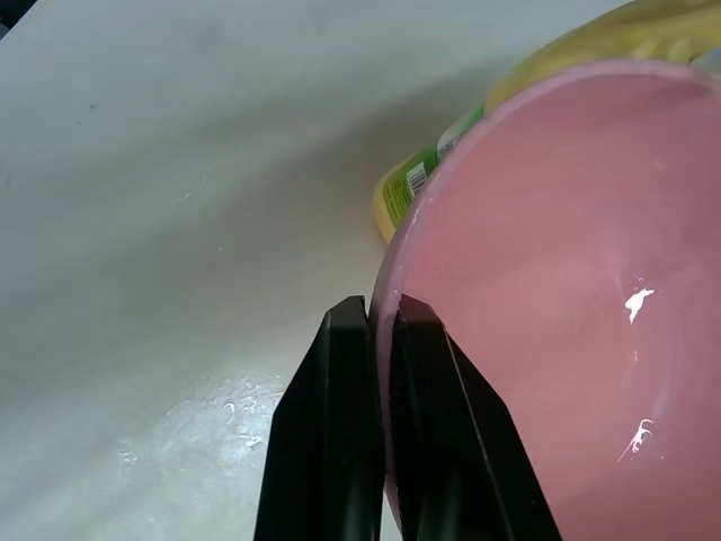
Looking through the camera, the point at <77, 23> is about 24 cm away.
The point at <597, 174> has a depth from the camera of 12 cm.
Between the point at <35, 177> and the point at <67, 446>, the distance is 14 cm.
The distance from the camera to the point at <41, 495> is 21 cm.
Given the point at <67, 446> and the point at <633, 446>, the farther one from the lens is the point at <67, 446>.
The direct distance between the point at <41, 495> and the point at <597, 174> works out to 27 cm.
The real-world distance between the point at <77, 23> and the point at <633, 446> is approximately 32 cm.
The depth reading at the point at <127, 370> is 23 cm.
